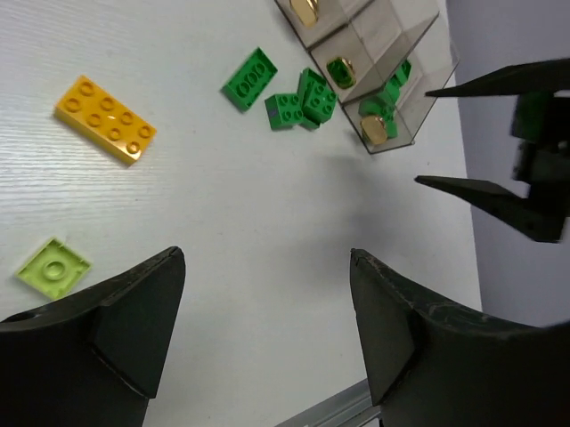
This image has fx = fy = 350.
Query: The spot at [323, 43] to the spot at [513, 51], how far? Measure in mm. Reply in plain English.
Result: The spot at [323, 43] and the spot at [513, 51] sit about 456 millimeters from each other.
Query: i need the depth for the spot at [321, 60]
Measure in mm. Reply in plain English.
Result: Along the camera's viewing axis, the spot at [321, 60] is 412 millimeters out.
Query: What's the depth to the spot at [297, 199]? Measure in mm. Reply in plain English.
Result: From the viewpoint of this photo, the spot at [297, 199] is 387 millimeters away.
Query: Along the viewing direction, how far away is the spot at [269, 376]? Measure in mm. Reply in plain English.
Result: Measured from the camera, the spot at [269, 376] is 348 millimeters away.
Query: Find the distance between the spot at [269, 376] and the spot at [523, 291]. Measure in mm. Reply in plain English.
Result: distance from the spot at [269, 376] to the spot at [523, 291] is roughly 541 millimeters
Query: Does the gap between the lens and the spot at [513, 51] exceed 420 millimeters? Reply YES or NO.
Result: YES.
